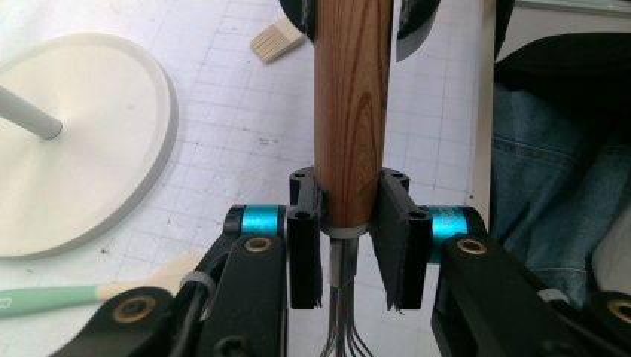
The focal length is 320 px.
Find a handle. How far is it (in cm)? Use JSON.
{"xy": [353, 27], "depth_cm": 8.0}
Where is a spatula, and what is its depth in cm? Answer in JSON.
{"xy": [29, 301], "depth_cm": 22.5}
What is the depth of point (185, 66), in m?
0.294
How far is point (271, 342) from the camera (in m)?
0.047
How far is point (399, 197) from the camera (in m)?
0.088
